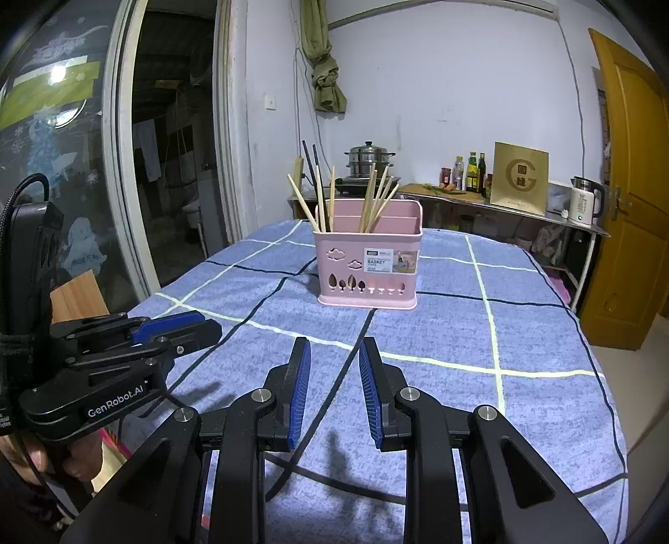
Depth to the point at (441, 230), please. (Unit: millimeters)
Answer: 627 millimeters
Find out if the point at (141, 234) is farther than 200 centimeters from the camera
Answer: no
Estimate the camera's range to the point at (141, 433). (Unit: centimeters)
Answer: 17.0 centimeters
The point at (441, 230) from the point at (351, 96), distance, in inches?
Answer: 56.8 inches
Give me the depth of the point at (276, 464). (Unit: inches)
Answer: 6.5 inches
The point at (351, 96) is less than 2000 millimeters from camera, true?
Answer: yes
